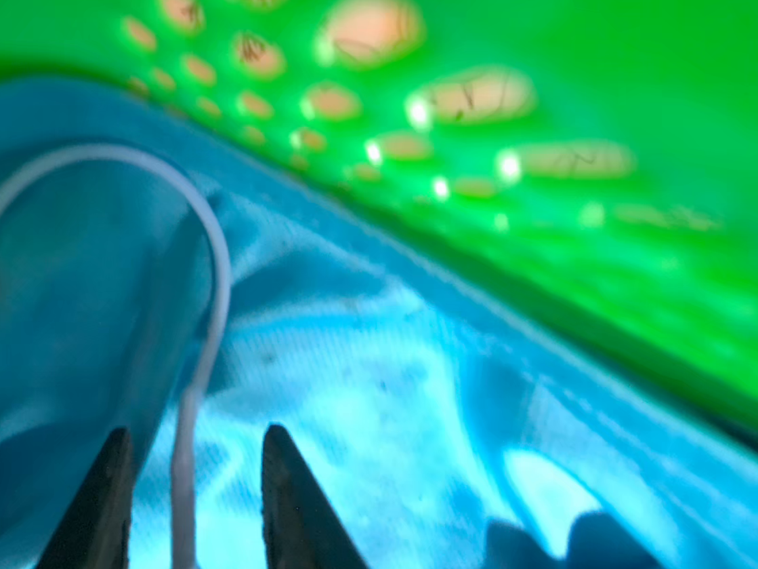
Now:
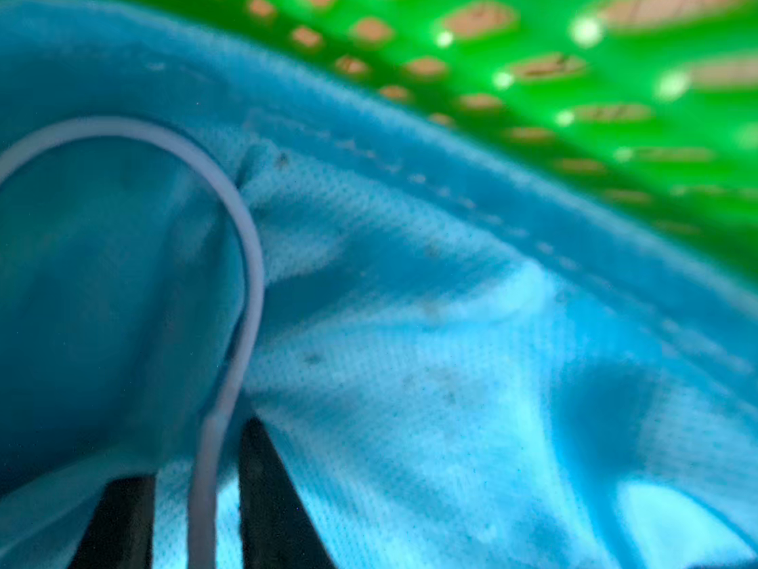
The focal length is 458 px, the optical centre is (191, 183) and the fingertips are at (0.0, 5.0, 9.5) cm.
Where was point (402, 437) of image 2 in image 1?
[343, 417]
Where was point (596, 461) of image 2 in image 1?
[490, 434]
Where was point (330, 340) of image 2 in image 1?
[280, 333]
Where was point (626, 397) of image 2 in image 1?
[510, 383]
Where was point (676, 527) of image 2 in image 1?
[551, 487]
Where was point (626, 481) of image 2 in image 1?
[508, 448]
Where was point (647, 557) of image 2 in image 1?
[536, 512]
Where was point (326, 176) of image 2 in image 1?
[261, 210]
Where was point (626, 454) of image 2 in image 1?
[509, 428]
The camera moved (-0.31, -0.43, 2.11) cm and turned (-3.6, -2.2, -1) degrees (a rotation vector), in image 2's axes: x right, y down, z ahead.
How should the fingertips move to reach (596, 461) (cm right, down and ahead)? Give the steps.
Match in image 1: (490, 434)
Lens distortion: small
With the camera's turn undone = (490, 434) rotated by (3.6, 2.2, 1) degrees = (501, 409)
Disparity in x = 501 − 596 = -95 px
Pixels from centre = 501 − 191 = 310 px
Depth = (focal length × move right − pixels from centre × move ahead) ÷ disparity = (458 × (-0.31) − 310 × 2.11) ÷ (-95) = (-141.98 − 654.1) ÷ (-95) = -796.08 ÷ (-95) = 8.4 cm
Right of the camera ≈ 7.4 cm
Down from the camera ≈ 4.8 cm
From the fingertips = (right, down, depth) − fingertips = (7.4, 4.8, 8.4) − (0.0, 5.0, 9.5) = (7.4, -0.2, -1.1) cm
Is that point where the fingertips would close? no
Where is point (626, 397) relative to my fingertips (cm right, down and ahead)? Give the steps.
Match in image 1: (510, 383)
Lens distortion: small
With the camera's turn undone = (510, 383) rotated by (3.6, 2.2, 1) degrees = (525, 360)
Disparity in x = 525 − 626 = -101 px
Pixels from centre = 525 − 191 = 334 px
Depth = (focal length × move right − pixels from centre × move ahead) ÷ disparity = (458 × (-0.31) − 334 × 2.11) ÷ (-101) = (-141.98 − 704.74) ÷ (-101) = -846.72 ÷ (-101) = 8.4 cm
Right of the camera ≈ 8.0 cm
Down from the camera ≈ 3.7 cm
From the fingertips = (right, down, depth) − fingertips = (8.0, 3.7, 8.4) − (0.0, 5.0, 9.5) = (8.0, -1.3, -1.1) cm
Is that point where the fingertips would close? no
